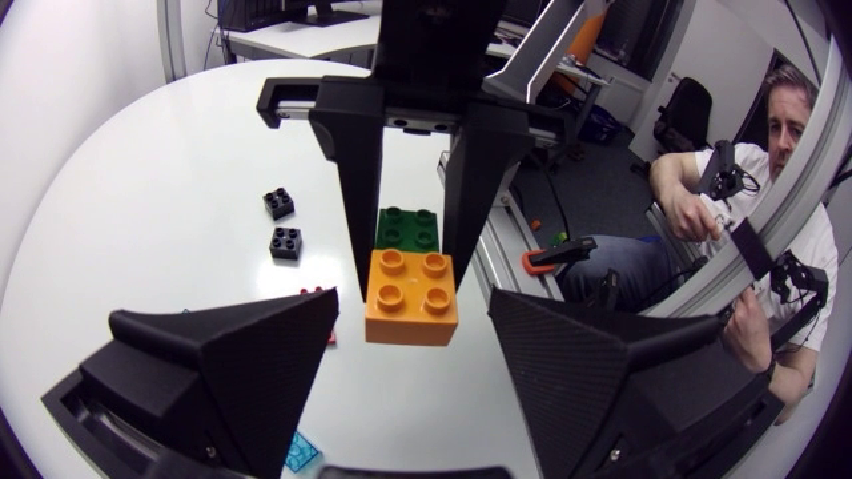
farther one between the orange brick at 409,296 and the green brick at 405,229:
The green brick
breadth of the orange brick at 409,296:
3.3 cm
